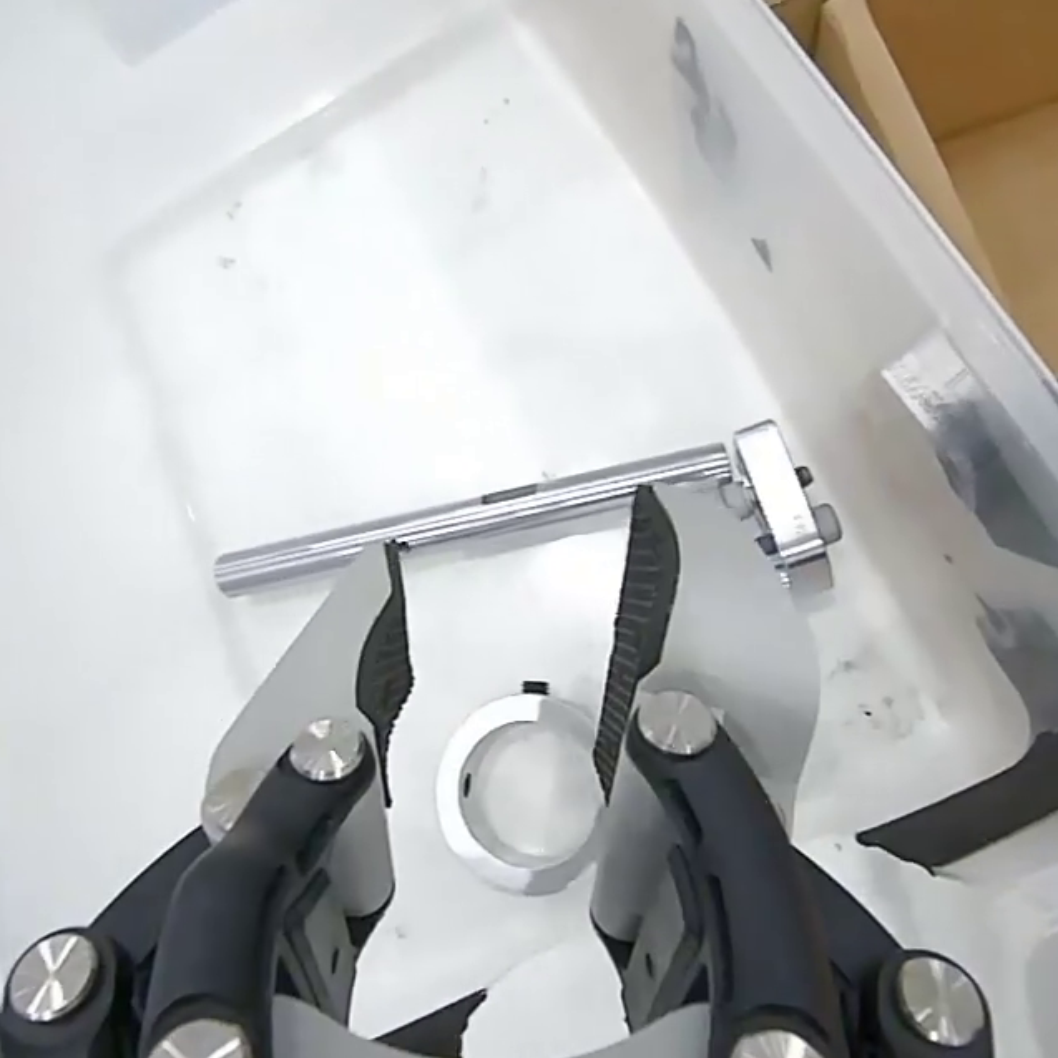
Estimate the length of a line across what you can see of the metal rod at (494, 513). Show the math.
True size: about 16.3 cm
Endpoints: (215, 577), (731, 460)
Apparent size = sqrt((731 - 215)^2 + (577 - 460)^2) = 529 px
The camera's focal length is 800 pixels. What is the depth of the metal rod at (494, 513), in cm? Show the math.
Distance = focal length * true size / apparent size = 800 * 16.3 / 529 = 24.7 cm
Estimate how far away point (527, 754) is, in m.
0.223
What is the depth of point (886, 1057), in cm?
6.5
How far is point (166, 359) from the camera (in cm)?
28.5
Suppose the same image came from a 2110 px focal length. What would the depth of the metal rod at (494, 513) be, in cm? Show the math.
Distance = focal length * true size / apparent size = 2110 * 16.3 / 529 = 65.0 cm
